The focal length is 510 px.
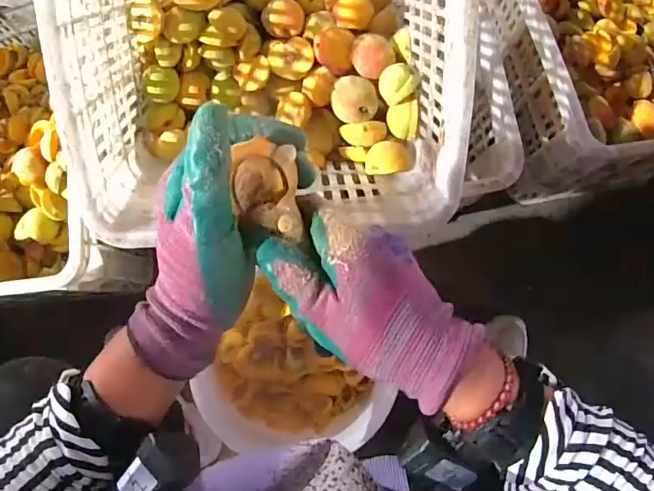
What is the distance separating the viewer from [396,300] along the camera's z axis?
262 millimetres

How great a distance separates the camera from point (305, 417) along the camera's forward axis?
65.7cm

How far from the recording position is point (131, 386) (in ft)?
0.873

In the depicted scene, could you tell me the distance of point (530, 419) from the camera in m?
0.258

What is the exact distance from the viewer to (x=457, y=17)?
1.258 ft

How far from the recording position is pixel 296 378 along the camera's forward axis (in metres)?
0.683

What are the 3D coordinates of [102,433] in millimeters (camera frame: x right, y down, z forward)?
(-127, 109, 256)

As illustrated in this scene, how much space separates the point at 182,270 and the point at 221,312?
0.108 ft

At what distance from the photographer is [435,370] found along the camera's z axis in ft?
0.841

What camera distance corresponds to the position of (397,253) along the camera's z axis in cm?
27.9

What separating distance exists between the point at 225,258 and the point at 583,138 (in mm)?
504

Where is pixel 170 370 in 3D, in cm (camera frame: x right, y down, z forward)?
(-8.7, 7.0, 26.7)

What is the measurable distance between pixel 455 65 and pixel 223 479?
41.6 cm

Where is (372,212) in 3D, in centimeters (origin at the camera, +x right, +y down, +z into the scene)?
(4.3, -3.1, 47.4)

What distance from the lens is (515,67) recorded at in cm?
70.0
